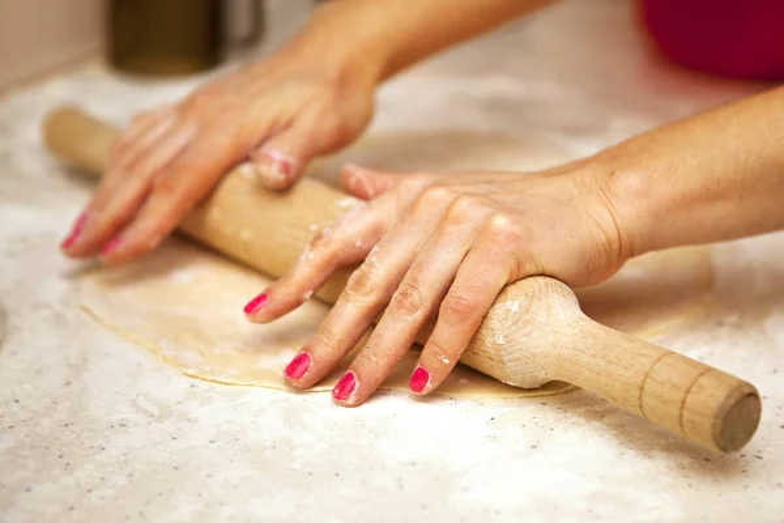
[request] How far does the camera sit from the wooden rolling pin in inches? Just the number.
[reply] 26.7
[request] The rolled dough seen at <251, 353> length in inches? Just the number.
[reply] 12.6
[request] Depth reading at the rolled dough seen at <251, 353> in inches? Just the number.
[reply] 29.1
